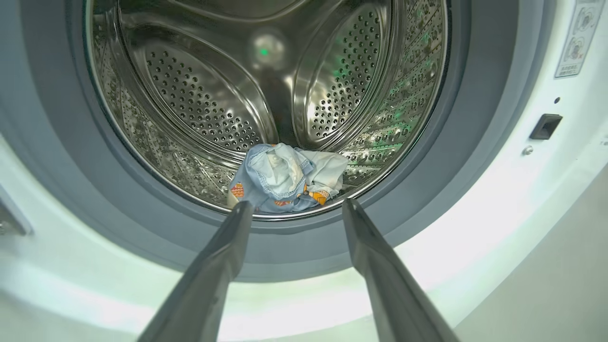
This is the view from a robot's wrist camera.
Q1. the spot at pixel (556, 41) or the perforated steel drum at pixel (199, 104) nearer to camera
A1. the spot at pixel (556, 41)

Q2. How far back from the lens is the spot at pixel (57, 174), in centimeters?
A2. 12.9 cm

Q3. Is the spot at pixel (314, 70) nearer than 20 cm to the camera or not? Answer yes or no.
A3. no

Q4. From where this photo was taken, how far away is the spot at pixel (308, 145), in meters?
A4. 0.557 m

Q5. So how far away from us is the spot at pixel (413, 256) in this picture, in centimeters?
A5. 25.1 cm

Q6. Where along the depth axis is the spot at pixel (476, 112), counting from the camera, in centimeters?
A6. 18.3 cm

